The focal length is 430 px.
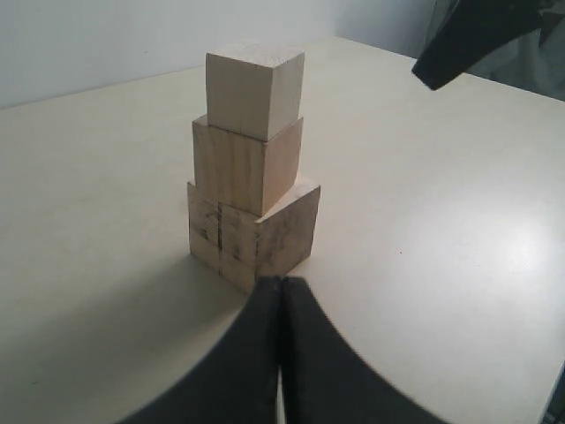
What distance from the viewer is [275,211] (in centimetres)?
33.0

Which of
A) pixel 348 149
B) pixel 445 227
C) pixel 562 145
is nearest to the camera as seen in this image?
pixel 445 227

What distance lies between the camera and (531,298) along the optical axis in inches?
15.12

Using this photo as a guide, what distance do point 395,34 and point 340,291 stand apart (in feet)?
3.657

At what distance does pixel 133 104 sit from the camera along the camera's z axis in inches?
26.16

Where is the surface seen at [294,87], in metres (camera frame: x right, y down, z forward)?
(0.009, -0.071, 0.298)

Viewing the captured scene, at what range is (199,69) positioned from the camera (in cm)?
81.9

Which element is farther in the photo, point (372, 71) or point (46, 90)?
point (372, 71)

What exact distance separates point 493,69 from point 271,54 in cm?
174.0

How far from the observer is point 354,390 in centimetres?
6.7

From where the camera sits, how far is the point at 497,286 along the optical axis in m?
0.392

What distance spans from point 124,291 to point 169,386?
0.099m

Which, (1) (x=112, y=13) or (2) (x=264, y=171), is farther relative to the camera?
(1) (x=112, y=13)

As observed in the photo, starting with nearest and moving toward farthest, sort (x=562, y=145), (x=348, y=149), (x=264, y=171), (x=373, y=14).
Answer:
(x=264, y=171)
(x=348, y=149)
(x=562, y=145)
(x=373, y=14)

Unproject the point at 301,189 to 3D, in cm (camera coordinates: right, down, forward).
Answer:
(1.7, -0.2, 35.8)

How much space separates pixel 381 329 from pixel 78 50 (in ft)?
1.946

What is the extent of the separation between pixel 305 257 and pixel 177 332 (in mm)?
134

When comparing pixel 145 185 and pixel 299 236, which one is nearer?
pixel 299 236

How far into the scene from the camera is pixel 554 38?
5.780 feet

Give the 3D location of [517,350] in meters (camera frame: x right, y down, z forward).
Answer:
(0.182, 0.121, 0.337)

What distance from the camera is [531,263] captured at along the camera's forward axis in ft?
1.384

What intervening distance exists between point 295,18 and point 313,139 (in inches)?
18.37

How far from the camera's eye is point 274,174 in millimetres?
315
